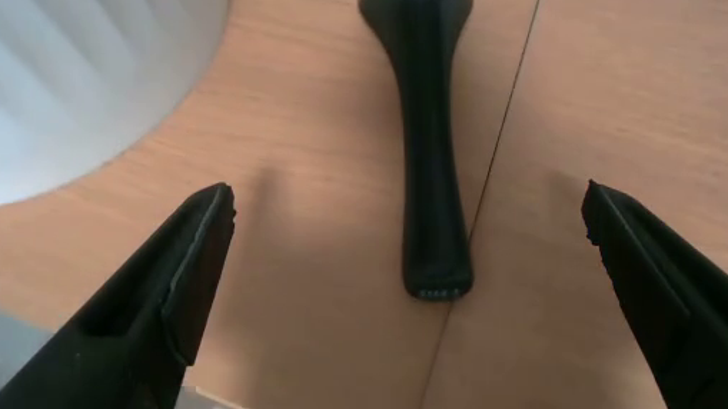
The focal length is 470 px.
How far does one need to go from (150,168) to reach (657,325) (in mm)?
180

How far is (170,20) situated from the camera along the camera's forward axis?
0.18 meters

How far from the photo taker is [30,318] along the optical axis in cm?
17.2

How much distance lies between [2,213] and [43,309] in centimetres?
4.8

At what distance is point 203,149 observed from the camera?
193 millimetres

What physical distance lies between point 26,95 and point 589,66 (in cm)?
20.9

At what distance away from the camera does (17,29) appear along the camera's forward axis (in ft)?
0.43

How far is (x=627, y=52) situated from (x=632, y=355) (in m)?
0.13

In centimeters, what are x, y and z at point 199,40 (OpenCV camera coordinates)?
(-6.7, -6.7, 19.4)

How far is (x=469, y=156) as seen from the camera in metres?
0.19

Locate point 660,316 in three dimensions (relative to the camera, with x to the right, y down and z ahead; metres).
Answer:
(0.060, 0.023, 0.093)

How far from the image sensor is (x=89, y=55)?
0.15m

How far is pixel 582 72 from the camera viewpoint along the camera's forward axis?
0.20 meters

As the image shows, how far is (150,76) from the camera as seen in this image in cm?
17.8

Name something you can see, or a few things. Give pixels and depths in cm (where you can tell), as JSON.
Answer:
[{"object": "white holder", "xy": [50, 67], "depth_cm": 14.6}, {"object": "black utensil handle", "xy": [421, 122]}]
